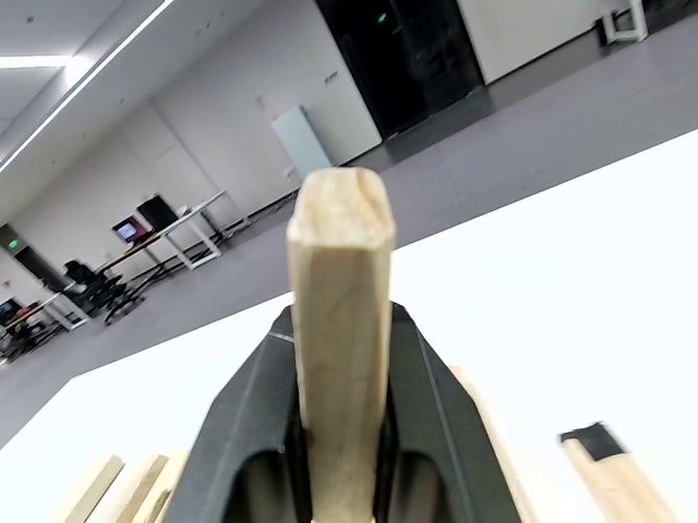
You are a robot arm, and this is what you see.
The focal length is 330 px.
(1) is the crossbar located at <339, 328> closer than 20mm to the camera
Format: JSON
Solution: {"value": false}
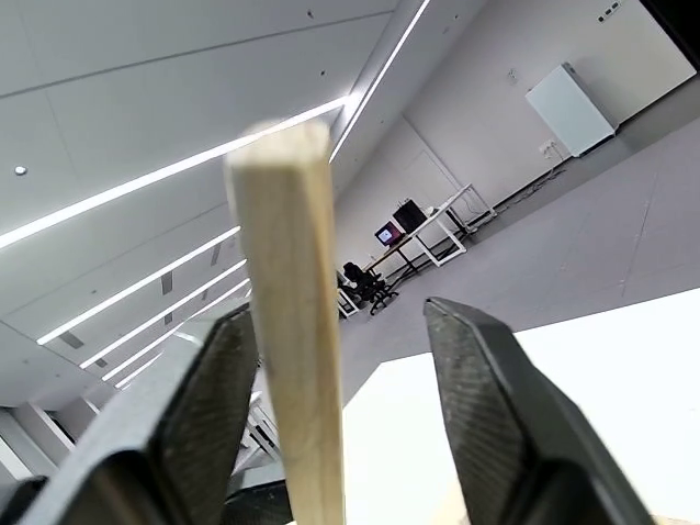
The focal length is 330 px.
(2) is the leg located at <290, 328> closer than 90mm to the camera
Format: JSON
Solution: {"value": true}
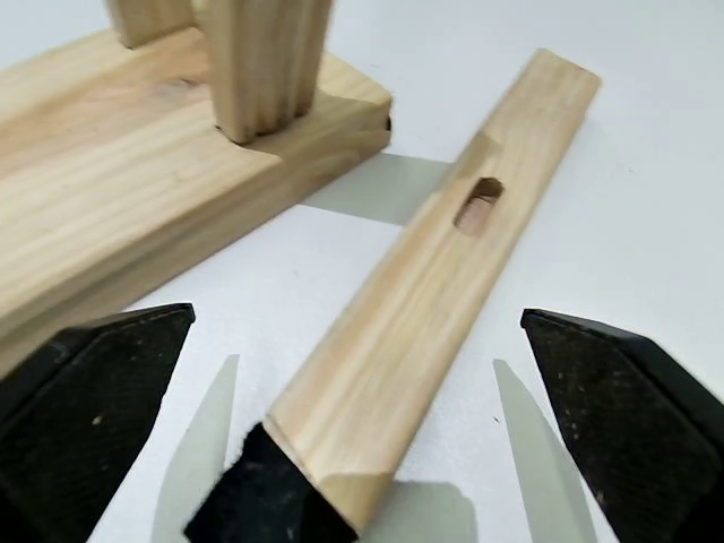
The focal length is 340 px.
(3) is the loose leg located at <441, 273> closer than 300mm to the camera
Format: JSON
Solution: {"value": true}
